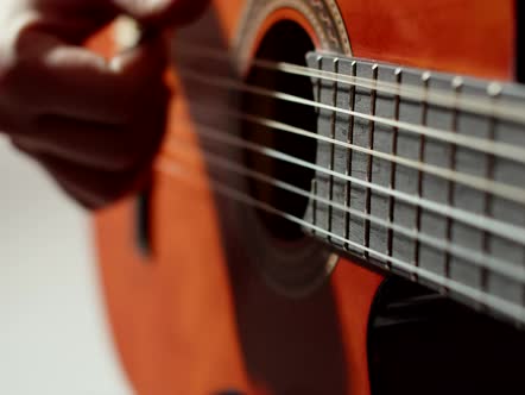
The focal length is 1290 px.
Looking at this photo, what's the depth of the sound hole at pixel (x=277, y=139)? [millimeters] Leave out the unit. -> 483
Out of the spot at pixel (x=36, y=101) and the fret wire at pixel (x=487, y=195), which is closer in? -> fret wire at pixel (x=487, y=195)
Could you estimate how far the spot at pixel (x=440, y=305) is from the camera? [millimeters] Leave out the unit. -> 444
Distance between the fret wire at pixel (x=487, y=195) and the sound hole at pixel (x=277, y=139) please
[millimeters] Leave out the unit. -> 129
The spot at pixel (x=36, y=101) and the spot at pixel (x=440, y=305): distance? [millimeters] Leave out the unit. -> 190
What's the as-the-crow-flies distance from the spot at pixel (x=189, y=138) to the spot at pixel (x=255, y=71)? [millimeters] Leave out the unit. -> 70
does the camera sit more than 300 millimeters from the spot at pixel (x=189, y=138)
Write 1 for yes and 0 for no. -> 1
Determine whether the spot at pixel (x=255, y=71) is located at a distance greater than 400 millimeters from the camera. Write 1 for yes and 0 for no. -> 1
